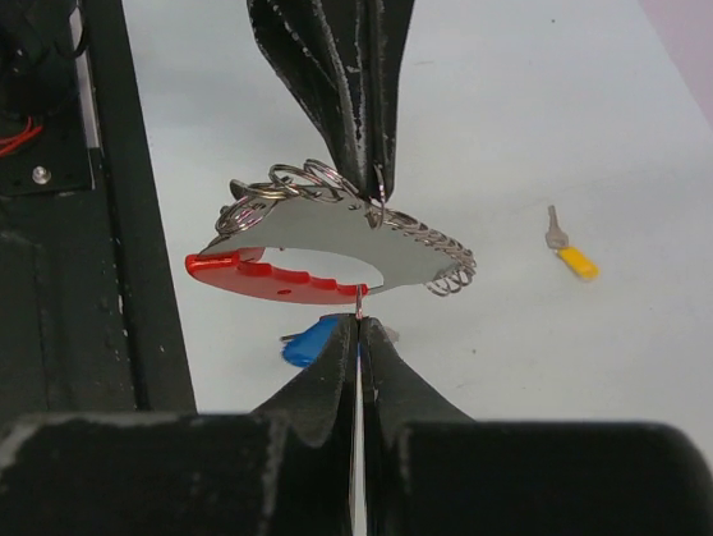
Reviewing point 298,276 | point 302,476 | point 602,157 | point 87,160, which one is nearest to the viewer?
point 302,476

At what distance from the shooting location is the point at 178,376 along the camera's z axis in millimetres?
397

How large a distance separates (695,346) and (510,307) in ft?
0.700

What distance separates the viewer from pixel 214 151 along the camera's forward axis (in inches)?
18.68

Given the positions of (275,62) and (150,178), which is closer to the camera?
(275,62)

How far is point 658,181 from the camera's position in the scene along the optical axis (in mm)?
588

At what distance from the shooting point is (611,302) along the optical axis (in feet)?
1.674

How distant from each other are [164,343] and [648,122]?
0.619m

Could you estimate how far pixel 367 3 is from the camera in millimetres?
147

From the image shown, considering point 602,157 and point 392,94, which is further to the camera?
point 602,157

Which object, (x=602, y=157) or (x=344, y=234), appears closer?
(x=344, y=234)

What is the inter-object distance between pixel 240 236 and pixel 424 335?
30.4cm

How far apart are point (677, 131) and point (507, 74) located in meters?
0.239

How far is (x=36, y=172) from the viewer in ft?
1.378

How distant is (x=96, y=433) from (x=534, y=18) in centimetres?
73.9

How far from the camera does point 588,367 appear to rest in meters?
0.477

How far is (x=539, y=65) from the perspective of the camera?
61.3 centimetres

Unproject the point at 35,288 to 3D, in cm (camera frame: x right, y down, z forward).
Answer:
(-25.2, 1.6, 39.2)

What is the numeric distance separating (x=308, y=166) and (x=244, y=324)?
27.8 centimetres

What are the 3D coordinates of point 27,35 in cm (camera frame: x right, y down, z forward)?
(-23.1, -16.3, 34.9)

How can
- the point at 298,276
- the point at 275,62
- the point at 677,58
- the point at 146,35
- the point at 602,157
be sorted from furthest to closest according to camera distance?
the point at 677,58, the point at 602,157, the point at 146,35, the point at 298,276, the point at 275,62

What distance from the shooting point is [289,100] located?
1.682 ft

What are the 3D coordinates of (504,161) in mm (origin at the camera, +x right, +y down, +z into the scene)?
(162, -116, 545)
